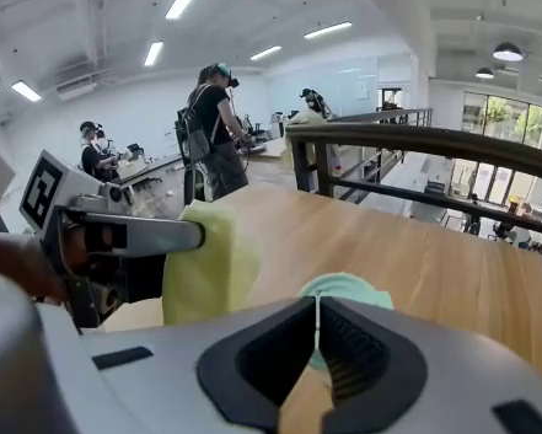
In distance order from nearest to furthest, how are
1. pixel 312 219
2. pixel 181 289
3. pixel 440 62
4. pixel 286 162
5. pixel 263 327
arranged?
pixel 263 327 < pixel 181 289 < pixel 312 219 < pixel 286 162 < pixel 440 62

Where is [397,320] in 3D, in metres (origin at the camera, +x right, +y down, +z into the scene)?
(0.053, 0.047, 0.063)

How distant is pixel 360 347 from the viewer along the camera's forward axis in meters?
0.063

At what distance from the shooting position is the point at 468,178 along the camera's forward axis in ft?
12.558

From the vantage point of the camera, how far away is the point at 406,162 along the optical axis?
8.169ft

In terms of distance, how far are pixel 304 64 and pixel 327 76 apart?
2.928 feet

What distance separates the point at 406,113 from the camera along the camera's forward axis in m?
1.912

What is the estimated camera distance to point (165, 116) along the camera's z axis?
4766mm

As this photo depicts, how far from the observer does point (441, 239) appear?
0.356m

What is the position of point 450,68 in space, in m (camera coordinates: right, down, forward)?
(4.833, -4.378, 2.722)

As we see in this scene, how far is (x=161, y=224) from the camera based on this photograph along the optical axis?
0.154 meters

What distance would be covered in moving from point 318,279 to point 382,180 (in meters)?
2.201

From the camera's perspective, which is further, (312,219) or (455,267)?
(312,219)

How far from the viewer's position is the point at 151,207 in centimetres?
358.6

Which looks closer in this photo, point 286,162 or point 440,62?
point 286,162

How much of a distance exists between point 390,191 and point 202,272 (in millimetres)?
664

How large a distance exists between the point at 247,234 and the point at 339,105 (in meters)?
5.368

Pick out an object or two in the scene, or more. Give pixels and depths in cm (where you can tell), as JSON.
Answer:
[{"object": "cup", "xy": [352, 290], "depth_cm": 15.3}, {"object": "windows", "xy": [509, 123]}]
